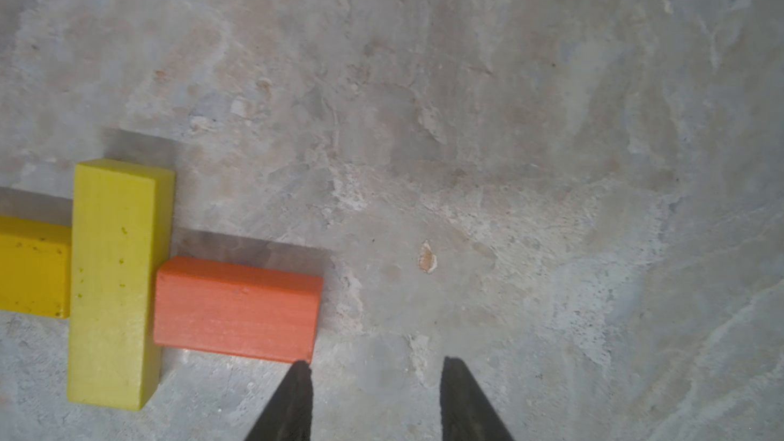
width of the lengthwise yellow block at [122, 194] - 30 mm.
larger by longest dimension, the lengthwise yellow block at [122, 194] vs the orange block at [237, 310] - The lengthwise yellow block.
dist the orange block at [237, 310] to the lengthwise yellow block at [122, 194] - 57 mm.
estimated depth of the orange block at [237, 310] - 138 mm.
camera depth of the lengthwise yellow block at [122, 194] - 131 mm.
